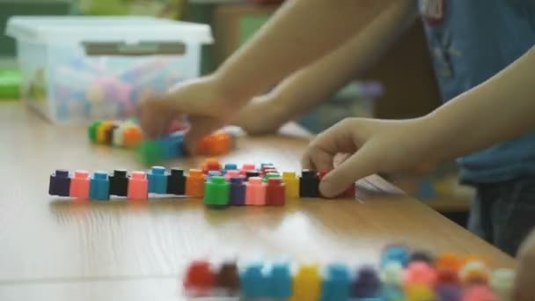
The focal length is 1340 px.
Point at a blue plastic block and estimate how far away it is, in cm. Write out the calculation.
Position in the image: (280, 281)
Endpoints: (279, 297), (281, 263)
Apparent size = sqrt((281 - 279)**2 + (297 - 263)**2) = 34 px
True size ~ 2.5 cm
Distance from the camera = focal length * true size / apparent size = 1340 * 2.5 / 34 = 98.5 cm
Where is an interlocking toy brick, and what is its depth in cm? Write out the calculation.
Position in the image: (199, 279)
Endpoints: (196, 296), (201, 261)
Apparent size = sqrt((201 - 196)**2 + (296 - 261)**2) = 35 px
True size ~ 2.5 cm
Distance from the camera = focal length * true size / apparent size = 1340 * 2.5 / 35 = 95.7 cm
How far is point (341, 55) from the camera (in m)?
1.620
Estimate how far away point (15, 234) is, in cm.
111.1
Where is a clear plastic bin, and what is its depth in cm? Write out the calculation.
Position in the image: (103, 62)
Endpoints: (20, 69), (210, 42)
Apparent size = sqrt((210 - 20)**2 + (69 - 42)**2) = 192 px
True size ~ 25.1 cm
Distance from the camera = focal length * true size / apparent size = 1340 * 25.1 / 192 = 175.2 cm
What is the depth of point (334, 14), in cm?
145.2
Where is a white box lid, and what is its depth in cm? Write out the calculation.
Position in the image: (106, 30)
Endpoints: (7, 26), (211, 33)
Apparent size = sqrt((211 - 7)**2 + (33 - 26)**2) = 204 px
True size ~ 27.0 cm
Distance from the camera = focal length * true size / apparent size = 1340 * 27.0 / 204 = 177.4 cm
